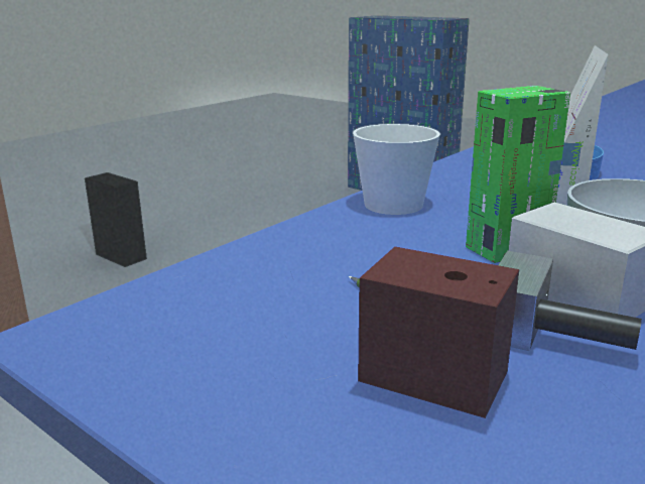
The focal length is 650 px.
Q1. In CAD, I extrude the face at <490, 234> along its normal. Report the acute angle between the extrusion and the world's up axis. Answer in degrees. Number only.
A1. 90

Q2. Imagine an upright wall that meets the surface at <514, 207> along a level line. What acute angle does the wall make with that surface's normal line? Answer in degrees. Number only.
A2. 90

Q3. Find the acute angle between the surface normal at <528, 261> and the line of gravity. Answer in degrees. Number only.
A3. 0

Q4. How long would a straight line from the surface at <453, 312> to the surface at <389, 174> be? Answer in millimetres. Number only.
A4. 317

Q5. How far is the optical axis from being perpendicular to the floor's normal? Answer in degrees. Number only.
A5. 22

